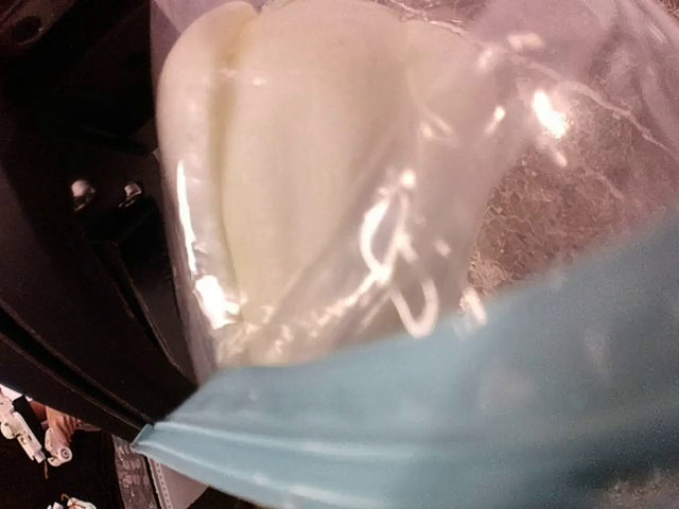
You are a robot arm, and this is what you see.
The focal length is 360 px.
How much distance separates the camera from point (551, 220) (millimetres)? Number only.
148
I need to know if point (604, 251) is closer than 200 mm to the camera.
Yes.
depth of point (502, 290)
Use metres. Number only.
0.163
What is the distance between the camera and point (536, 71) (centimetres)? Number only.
15.3
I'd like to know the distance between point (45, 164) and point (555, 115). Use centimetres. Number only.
19.4
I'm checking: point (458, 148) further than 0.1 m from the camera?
Yes.
